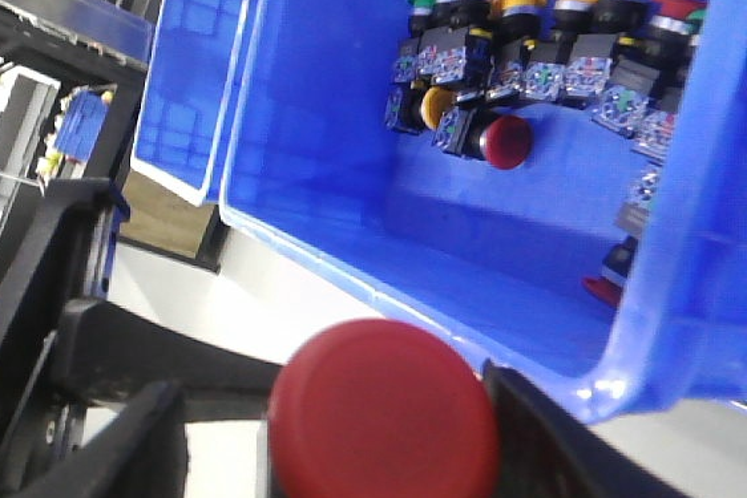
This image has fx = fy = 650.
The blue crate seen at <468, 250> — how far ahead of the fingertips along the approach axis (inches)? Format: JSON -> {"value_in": 14.9}
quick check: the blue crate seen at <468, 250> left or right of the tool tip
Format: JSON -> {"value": "right"}
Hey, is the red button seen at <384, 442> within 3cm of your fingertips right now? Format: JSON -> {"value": true}
